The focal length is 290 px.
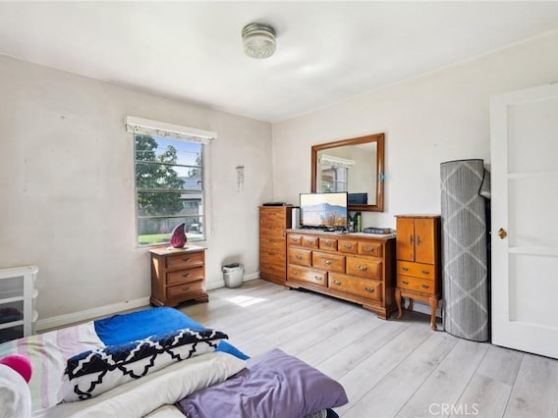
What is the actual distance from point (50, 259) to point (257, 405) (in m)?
2.91

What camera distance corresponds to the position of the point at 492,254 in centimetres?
259

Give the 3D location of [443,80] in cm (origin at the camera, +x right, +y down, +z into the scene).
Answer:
(176, -138, 315)

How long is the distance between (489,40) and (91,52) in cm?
362

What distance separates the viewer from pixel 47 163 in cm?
282

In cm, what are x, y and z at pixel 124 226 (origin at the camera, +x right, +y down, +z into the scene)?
(-186, 21, 335)

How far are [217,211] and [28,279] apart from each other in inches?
91.2

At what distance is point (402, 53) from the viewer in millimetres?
2794

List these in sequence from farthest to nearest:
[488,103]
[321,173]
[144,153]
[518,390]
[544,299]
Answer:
[321,173], [144,153], [488,103], [544,299], [518,390]

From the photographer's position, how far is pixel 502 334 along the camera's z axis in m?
2.52

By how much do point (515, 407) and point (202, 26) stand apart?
3.40 meters

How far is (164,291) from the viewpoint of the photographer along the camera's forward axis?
10.8 feet

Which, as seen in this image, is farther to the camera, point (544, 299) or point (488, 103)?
point (488, 103)

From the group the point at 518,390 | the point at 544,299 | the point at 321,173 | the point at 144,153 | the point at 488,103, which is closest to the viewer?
the point at 518,390

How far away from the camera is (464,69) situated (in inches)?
119

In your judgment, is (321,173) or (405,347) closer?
(405,347)

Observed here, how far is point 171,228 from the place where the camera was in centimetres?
384

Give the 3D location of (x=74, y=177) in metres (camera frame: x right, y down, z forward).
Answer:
(-2.21, -0.34, 2.98)

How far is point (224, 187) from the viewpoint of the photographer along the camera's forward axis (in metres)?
4.35

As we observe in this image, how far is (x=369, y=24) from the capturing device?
2.31 metres

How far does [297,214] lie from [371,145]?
141cm

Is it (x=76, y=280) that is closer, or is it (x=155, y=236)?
(x=76, y=280)

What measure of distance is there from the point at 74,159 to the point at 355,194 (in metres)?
3.37
